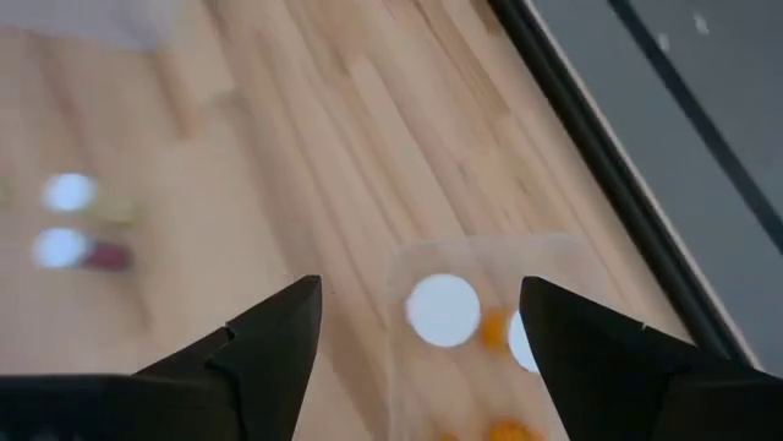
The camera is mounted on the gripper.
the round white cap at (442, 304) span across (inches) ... 2
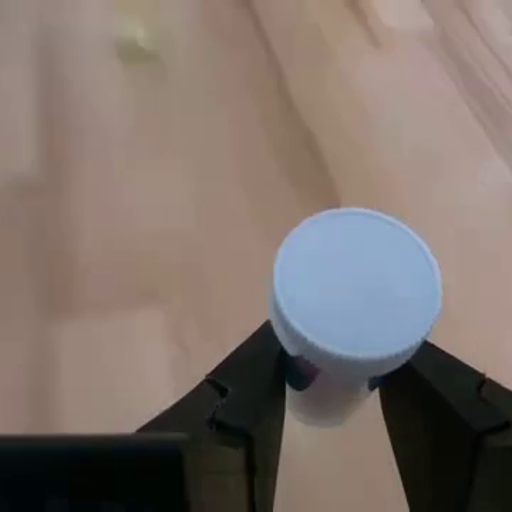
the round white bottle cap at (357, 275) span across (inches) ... 1
